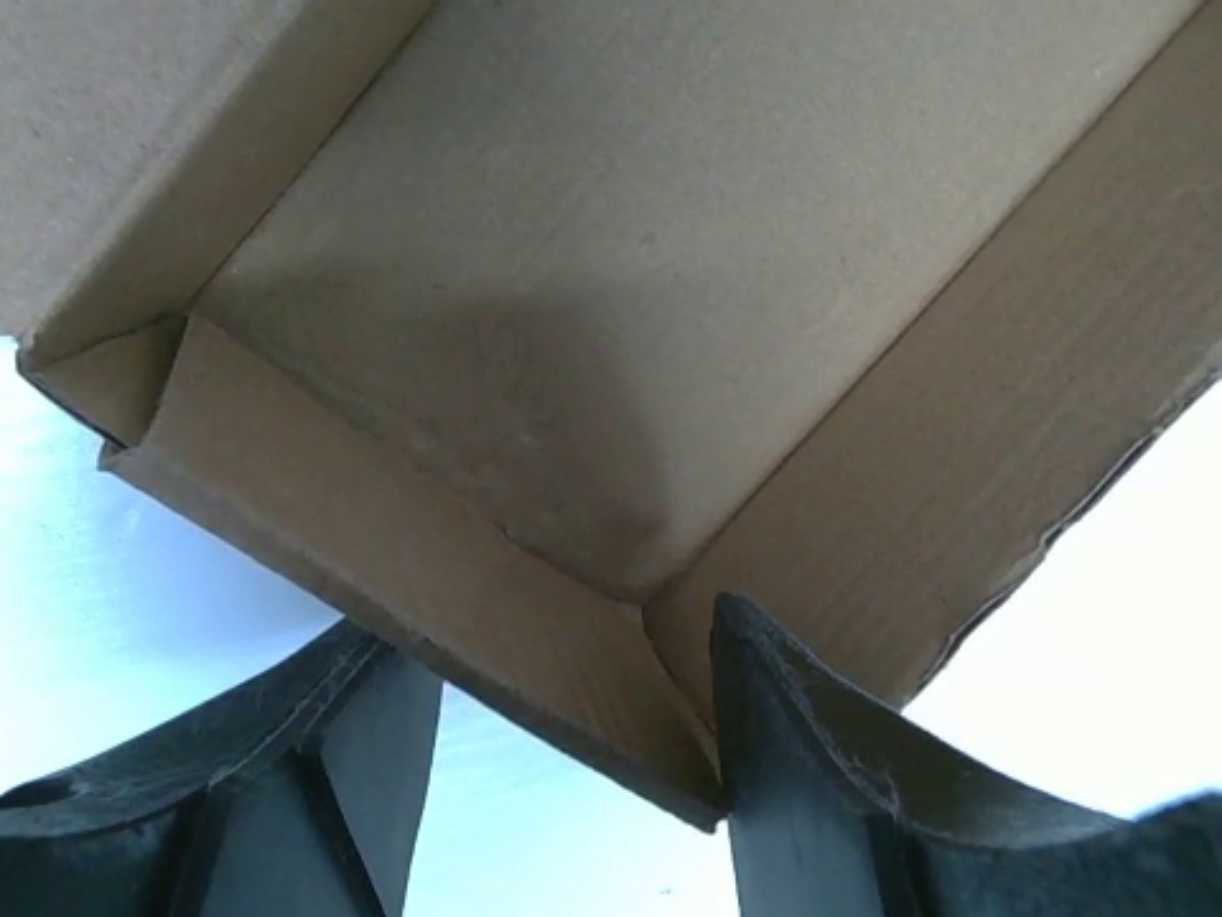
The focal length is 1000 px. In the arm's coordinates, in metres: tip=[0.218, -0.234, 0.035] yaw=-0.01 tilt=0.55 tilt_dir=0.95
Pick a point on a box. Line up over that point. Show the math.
Box: pixel (568, 258)
Where the gripper would land: (573, 604)
Gap right in the picture ≈ 0.007 m
Gap up in the picture ≈ 0.047 m
Picture right, in the arm's axes = (cos(yaw), sin(yaw)) = (cos(-0.01), sin(-0.01)) = (1.000, -0.010)
Picture up, in the arm's axes = (-sin(yaw), cos(yaw)) = (0.010, 1.000)
Move = gap right · picture right + gap up · picture up = 0.007 · (1.000, -0.010) + 0.047 · (0.010, 1.000) = (0.007, 0.047) m
Goal = tip + move = (0.218, -0.234) + (0.007, 0.047) = (0.225, -0.187) m
Distance to move = √(0.007² + 0.047²) = 0.048 m
Lined up to begin with (within 0.02 m)? 0.048 ≥ 0.02, so no
